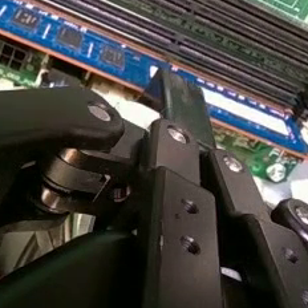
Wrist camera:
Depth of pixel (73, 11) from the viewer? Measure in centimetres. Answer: 17.8
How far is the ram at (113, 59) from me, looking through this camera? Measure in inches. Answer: 6.7
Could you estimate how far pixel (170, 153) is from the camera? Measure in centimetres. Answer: 11.5
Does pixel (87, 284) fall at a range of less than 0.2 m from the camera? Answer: Yes.
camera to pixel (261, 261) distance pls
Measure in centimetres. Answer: 9.3
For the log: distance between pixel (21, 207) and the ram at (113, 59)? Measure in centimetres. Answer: 7.7
